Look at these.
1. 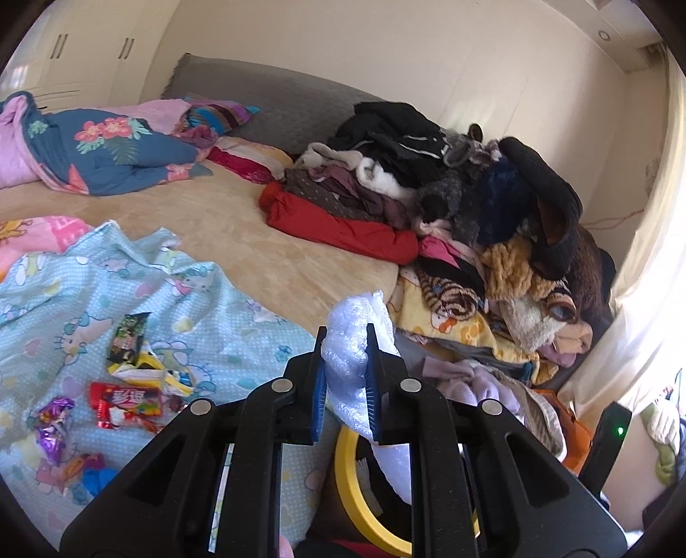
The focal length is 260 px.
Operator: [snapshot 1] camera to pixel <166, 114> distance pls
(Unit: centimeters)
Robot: approximately 87.9 cm
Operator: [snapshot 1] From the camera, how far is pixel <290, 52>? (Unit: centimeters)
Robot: approximately 131.7 cm
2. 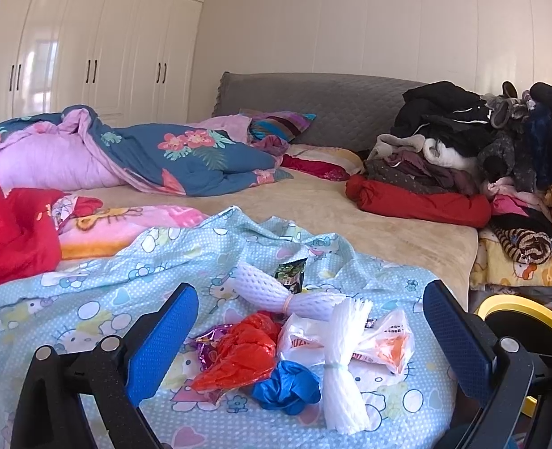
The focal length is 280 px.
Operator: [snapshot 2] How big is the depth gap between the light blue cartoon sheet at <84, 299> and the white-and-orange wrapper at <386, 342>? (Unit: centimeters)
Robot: approximately 5.2 cm
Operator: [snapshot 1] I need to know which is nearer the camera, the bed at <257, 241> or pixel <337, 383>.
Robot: pixel <337, 383>
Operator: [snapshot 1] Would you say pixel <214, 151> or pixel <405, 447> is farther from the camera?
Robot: pixel <214, 151>
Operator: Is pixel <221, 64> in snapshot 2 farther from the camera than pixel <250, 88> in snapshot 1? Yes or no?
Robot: yes
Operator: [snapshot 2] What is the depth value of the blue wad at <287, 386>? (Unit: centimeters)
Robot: approximately 22.7 cm
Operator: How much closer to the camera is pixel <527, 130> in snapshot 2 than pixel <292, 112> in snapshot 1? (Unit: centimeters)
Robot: 66.1 cm
